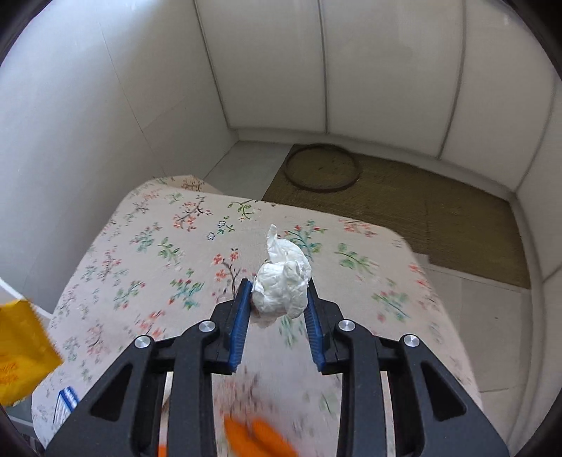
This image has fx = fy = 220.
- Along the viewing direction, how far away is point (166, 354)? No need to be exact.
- ~6 cm
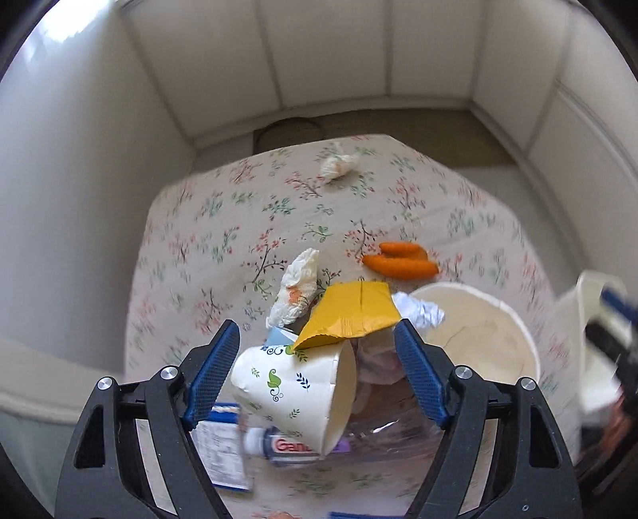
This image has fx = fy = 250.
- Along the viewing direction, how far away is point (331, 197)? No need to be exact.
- ~32 cm
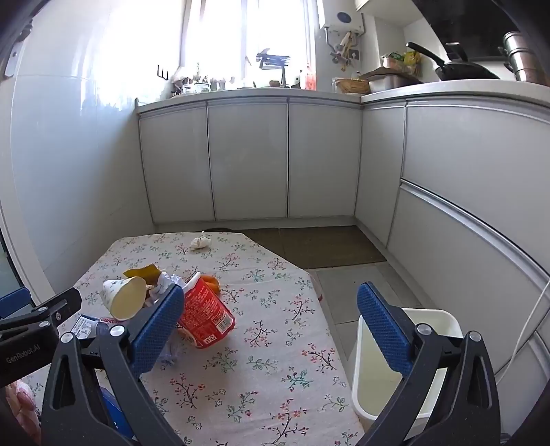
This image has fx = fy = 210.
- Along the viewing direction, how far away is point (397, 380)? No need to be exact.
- ~33 cm
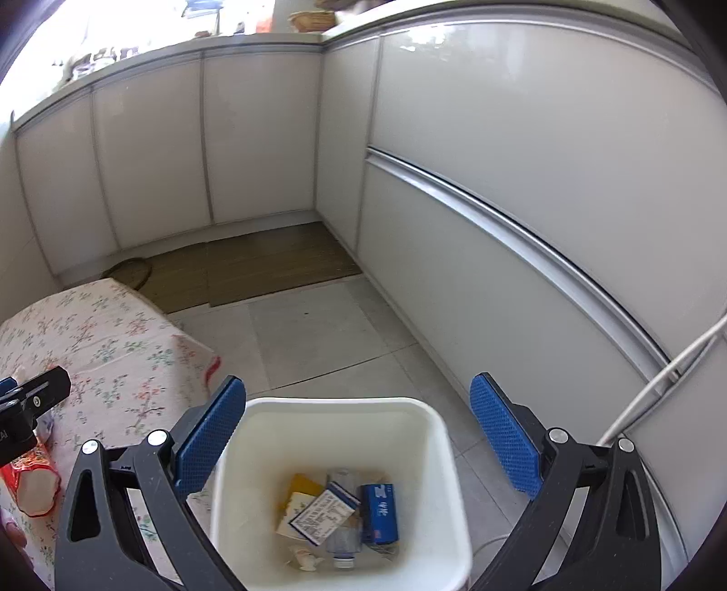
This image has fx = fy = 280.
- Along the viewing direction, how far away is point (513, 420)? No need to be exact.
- ~7 cm
